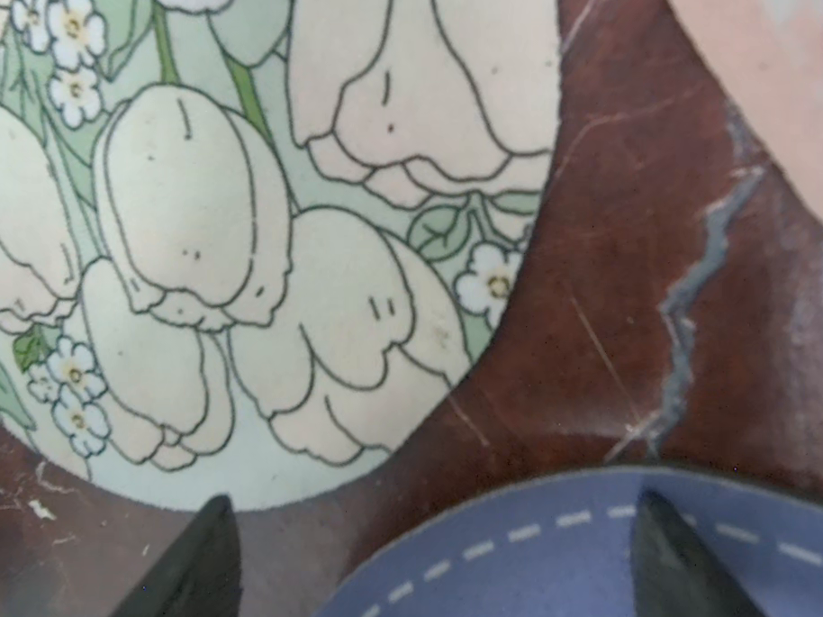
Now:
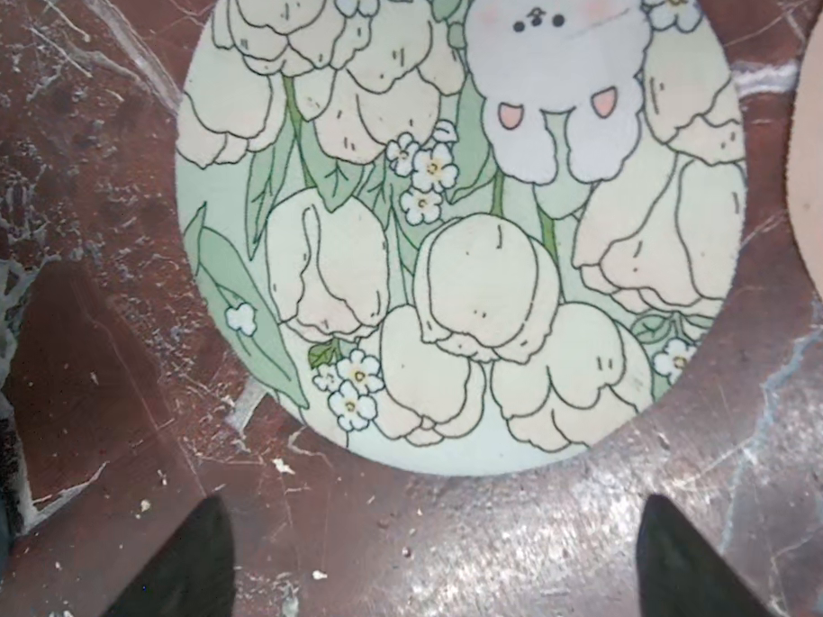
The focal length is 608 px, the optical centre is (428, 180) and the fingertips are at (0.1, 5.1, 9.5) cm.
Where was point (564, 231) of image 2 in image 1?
[269, 86]
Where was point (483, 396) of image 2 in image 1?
[229, 386]
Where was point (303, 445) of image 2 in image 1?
[53, 479]
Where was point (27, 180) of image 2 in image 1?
out of view
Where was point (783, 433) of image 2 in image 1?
[720, 395]
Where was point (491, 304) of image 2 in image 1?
[202, 236]
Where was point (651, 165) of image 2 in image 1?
out of view
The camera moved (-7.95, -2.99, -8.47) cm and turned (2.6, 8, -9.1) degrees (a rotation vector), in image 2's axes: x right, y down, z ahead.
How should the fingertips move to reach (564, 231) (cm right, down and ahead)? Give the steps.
Match in image 1: (269, 86)
Lens distortion: small
With the camera's turn undone = (269, 86) rotated by (-2.6, -8, 9.1) degrees = (192, 79)
Disparity in x = 192 − 564 = -372 px
Pixels from centre = 192 − 428 = -236 px
Depth = (focal length × move right − pixels from centre × move ahead) ÷ disparity = (608 × (-7.95) − (-236) × (-8.47)) ÷ (-372) = (-4833.6 − 1998.92) ÷ (-372) = -6832.52 ÷ (-372) = 18.4 cm
Right of the camera = (x − centre x) × depth ÷ focal length = (564 − 428) × 18.4 ÷ 608 = 4.1 cm
Down from the camera = (y − centre y) × depth ÷ focal length = (231 − 180) × 18.4 ÷ 608 = 1.5 cm
From the fingertips = (right, down, depth) − fingertips = (4.1, 1.5, 18.4) − (0.1, 5.1, 9.5) = (4.0, -3.6, 8.9) cm
Between the fingers? no
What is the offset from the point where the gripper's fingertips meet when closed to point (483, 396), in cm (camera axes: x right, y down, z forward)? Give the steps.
Match in image 1: (229, 386)
Lens distortion: small
With the camera's turn undone = (229, 386) rotated by (-2.6, -8, 9.1) degrees = (90, 387)
Disparity in x = 90 − 483 = -393 px
Pixels from centre = 90 − 428 = -338 px
Depth = (focal length × move right − pixels from centre × move ahead) ÷ disparity = (608 × (-7.95) − (-338) × (-8.47)) ÷ (-393) = (-4833.6 − 2862.86) ÷ (-393) = -7696.46 ÷ (-393) = 19.6 cm
Right of the camera ≈ 1.8 cm
Down from the camera ≈ 6.5 cm
From the fingertips = (right, down, depth) − fingertips = (1.8, 6.5, 19.6) − (0.1, 5.1, 9.5) = (1.7, 1.4, 10.1) cm
Between the fingers? no
